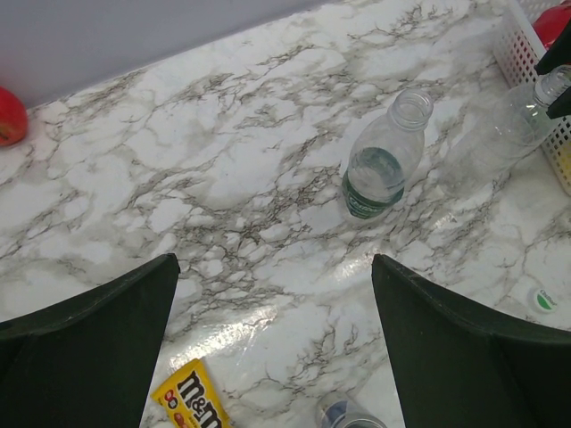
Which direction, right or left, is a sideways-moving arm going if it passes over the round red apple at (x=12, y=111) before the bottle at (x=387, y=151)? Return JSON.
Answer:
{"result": "right"}
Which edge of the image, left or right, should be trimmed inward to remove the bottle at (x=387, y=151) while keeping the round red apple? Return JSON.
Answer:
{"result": "right"}
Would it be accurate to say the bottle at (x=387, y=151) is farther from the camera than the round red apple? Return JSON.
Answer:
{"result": "no"}
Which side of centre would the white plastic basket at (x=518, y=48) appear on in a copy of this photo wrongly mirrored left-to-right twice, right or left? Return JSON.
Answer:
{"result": "right"}
